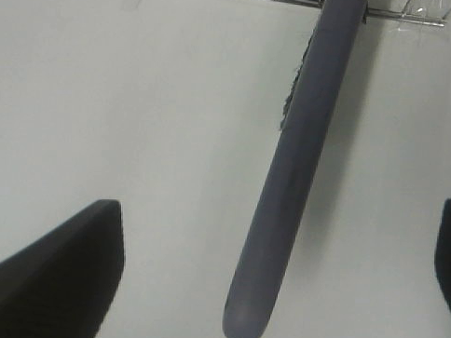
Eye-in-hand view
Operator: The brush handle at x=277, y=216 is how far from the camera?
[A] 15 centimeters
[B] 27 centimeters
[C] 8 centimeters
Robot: [B]
